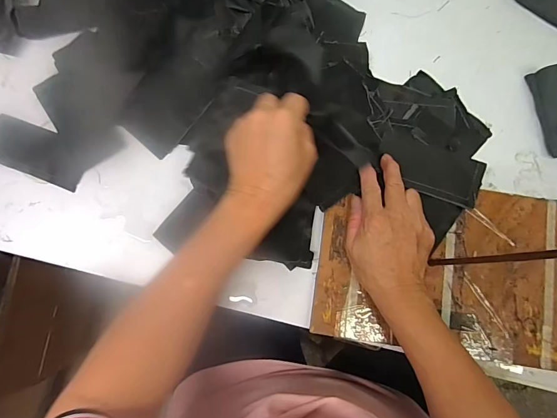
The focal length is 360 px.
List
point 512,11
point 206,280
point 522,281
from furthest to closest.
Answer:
point 512,11, point 522,281, point 206,280

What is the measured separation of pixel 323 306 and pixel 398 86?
0.272m

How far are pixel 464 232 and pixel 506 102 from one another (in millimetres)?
175

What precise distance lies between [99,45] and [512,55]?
0.502 metres

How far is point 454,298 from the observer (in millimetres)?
389

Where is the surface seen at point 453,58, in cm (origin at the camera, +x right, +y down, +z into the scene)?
(21.7, -18.8, 44.0)

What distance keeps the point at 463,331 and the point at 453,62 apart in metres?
0.315

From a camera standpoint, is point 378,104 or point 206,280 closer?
point 206,280

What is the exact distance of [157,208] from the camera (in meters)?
0.403

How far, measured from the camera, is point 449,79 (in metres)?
0.433

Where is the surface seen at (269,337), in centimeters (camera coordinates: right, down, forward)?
(-1.6, 22.1, 63.8)

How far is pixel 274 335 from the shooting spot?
63.9 cm

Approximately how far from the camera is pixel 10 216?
0.399 meters

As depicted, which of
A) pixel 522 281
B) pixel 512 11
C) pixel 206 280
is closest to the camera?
pixel 206 280

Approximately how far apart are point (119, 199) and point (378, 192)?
285mm

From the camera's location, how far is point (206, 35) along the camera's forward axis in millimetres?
418

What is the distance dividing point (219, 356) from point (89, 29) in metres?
0.531

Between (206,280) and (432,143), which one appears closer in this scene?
(206,280)

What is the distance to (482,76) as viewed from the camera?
0.439 metres

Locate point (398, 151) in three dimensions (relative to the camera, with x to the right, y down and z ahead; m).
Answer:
(0.135, -0.065, 0.406)

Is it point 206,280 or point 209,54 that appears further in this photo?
point 209,54

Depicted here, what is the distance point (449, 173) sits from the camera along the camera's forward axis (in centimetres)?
40.2

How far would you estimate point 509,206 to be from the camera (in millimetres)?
403
